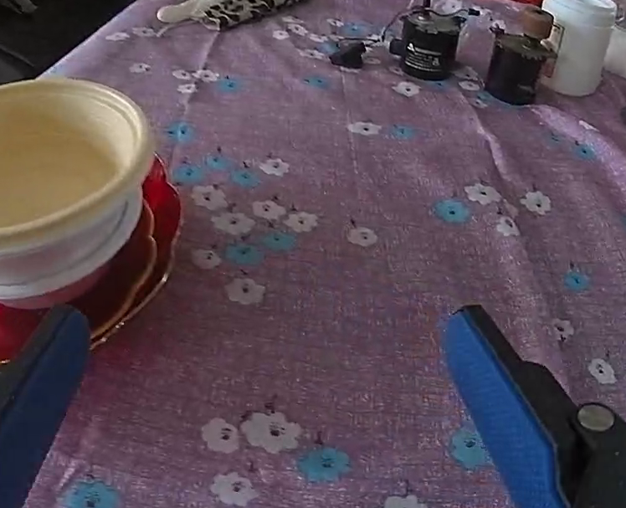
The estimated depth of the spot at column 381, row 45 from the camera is 53 cm.
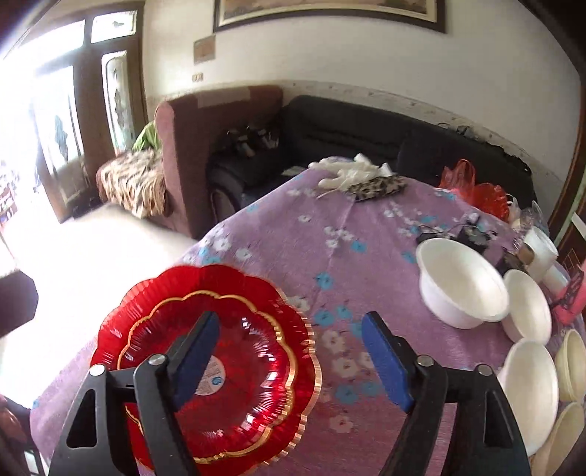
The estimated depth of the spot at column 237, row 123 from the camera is 124 cm.
